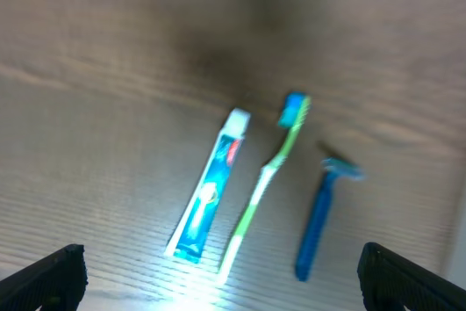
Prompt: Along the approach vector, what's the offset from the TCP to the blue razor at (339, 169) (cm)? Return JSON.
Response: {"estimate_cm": 16}

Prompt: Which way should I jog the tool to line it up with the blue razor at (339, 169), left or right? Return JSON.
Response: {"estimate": "right"}

